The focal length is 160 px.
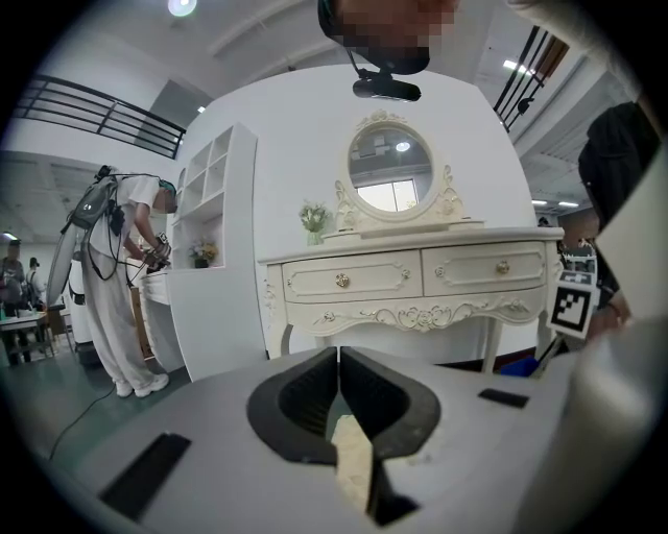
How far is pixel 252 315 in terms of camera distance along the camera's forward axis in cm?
101.0

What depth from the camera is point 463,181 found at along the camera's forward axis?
60.8 cm

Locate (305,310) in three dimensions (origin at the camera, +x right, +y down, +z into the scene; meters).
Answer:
(-0.087, 0.122, 0.435)

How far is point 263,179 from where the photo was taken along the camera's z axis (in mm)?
1039

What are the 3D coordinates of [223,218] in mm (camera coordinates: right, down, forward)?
(-708, -312, 846)

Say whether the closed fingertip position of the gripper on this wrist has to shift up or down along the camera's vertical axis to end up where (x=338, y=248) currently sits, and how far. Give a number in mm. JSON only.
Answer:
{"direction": "up", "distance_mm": 101}

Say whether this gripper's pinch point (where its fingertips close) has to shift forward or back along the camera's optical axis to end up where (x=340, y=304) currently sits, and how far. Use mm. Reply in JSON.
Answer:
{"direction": "forward", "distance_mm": 300}

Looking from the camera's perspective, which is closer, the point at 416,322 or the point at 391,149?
the point at 416,322

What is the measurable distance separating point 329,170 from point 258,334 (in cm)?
121.7

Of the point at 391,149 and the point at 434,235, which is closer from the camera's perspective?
the point at 434,235

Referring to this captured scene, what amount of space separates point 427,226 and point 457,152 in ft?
1.701

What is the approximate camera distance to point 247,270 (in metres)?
1.016

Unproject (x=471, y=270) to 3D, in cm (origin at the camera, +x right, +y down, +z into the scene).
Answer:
(33.0, 0.8, 31.3)

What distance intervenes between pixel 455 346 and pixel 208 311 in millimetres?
1384

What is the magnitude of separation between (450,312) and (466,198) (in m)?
0.649

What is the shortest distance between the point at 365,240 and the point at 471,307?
316 mm

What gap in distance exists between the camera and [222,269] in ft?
2.716

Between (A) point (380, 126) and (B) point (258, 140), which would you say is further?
(B) point (258, 140)

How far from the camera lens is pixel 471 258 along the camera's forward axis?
311 millimetres

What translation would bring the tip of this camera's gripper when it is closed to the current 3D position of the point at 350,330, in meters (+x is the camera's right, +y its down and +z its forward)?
(0.076, 0.315, 0.772)

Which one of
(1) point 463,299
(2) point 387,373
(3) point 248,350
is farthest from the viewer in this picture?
(3) point 248,350

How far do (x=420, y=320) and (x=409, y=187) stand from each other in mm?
701

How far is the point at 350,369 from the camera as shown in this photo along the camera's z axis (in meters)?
0.088

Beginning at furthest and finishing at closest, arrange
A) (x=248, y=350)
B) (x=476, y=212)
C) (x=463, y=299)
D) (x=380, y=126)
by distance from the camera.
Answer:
1. (x=248, y=350)
2. (x=380, y=126)
3. (x=476, y=212)
4. (x=463, y=299)

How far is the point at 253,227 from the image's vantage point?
3.528ft

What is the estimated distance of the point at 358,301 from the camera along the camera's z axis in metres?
0.403

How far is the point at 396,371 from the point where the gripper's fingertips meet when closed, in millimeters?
48
